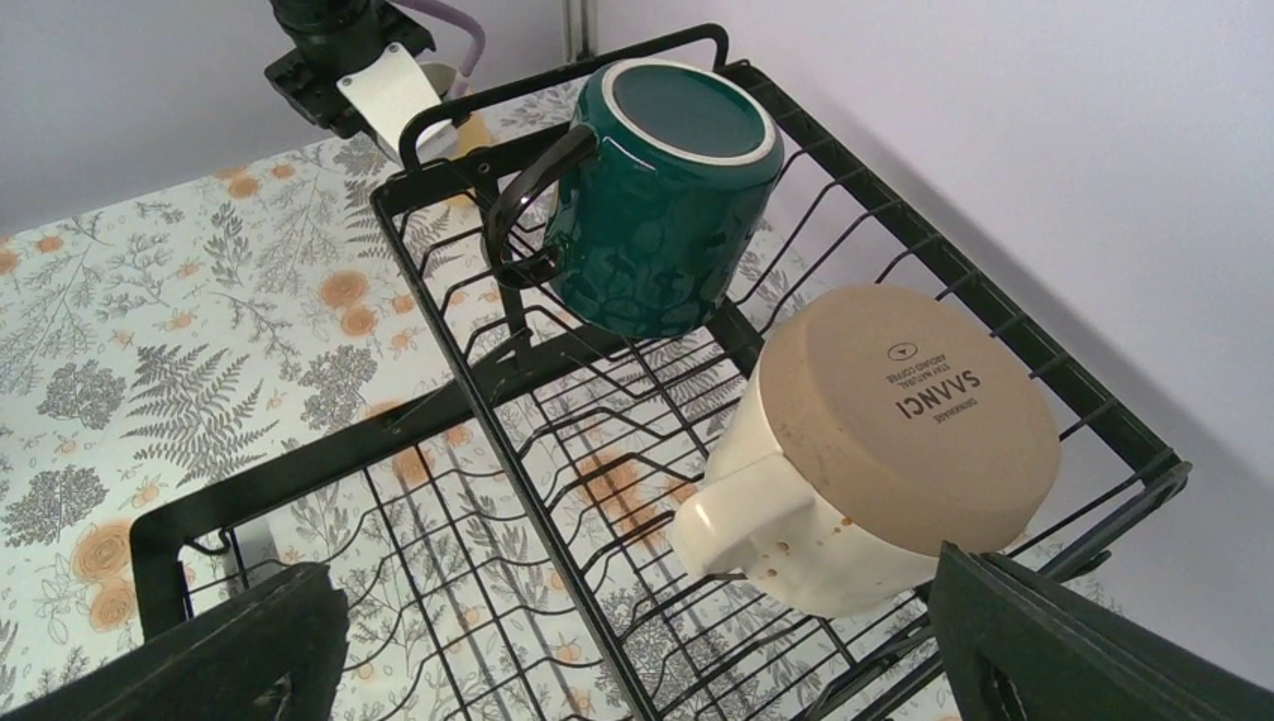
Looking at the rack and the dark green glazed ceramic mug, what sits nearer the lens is the dark green glazed ceramic mug.
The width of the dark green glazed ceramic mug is eight centimetres.
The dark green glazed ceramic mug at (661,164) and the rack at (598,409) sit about thirty centimetres from each other.
